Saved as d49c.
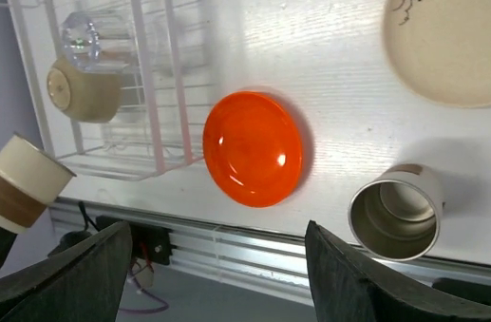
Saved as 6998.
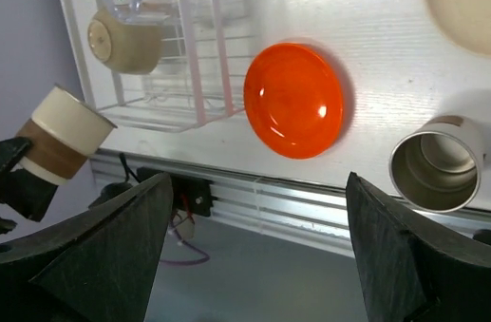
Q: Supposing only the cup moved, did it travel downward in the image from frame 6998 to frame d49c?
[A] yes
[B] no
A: [A] yes
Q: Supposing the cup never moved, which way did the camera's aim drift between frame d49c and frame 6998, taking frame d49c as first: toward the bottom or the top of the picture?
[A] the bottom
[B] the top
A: [A] the bottom
